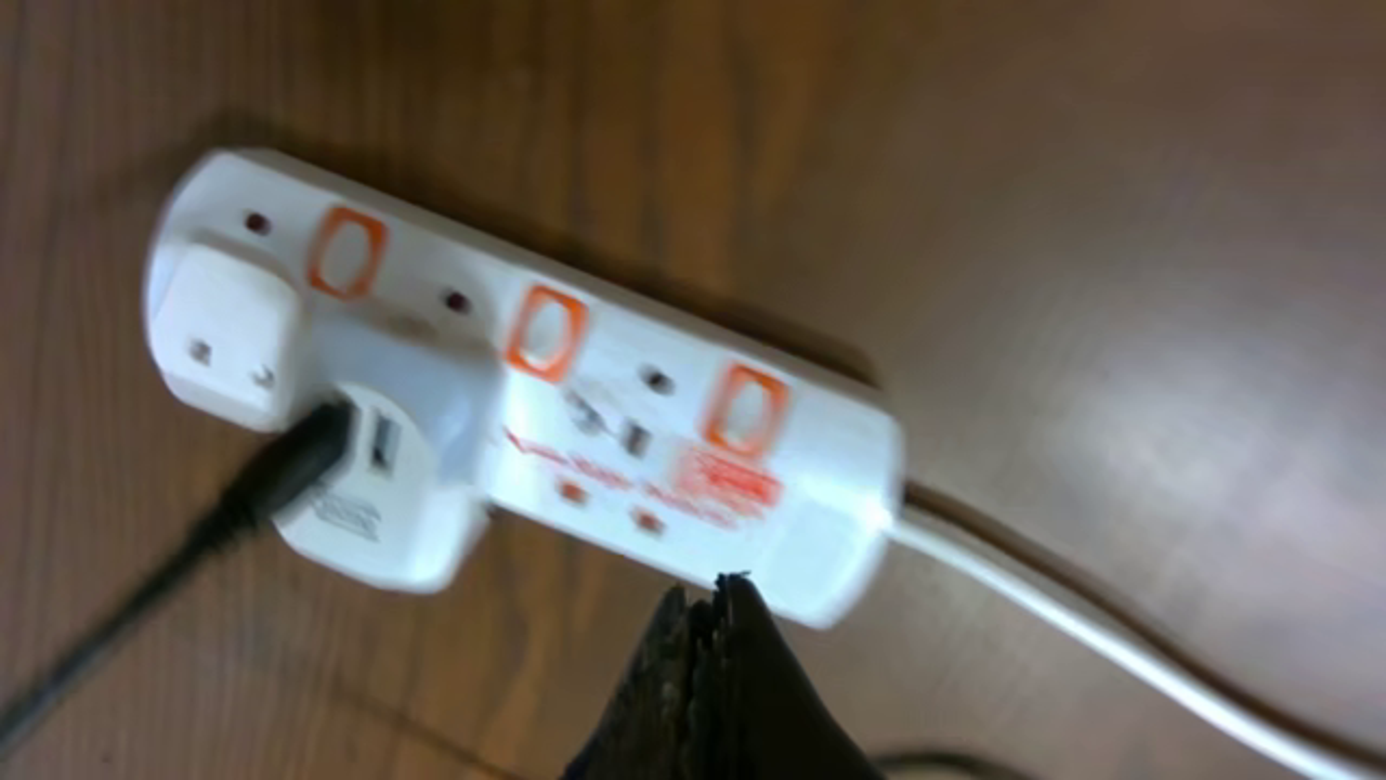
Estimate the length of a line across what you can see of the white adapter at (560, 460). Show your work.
Actual span ≈ 20.4 cm
Endpoints: (146, 299), (869, 580)
Span in pixels = sqrt((869 - 146)^2 + (580 - 299)^2) = 776 px
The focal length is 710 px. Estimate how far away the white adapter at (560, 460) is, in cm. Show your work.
Depth = focal length * actual span / span in pixels = 710 * 20.4 / 776 = 18.7 cm
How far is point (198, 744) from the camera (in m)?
0.29
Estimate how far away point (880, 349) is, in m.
0.19
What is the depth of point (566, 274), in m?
0.18
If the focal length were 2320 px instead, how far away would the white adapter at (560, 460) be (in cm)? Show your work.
Depth = focal length * actual span / span in pixels = 2320 * 20.4 / 776 = 61.0 cm
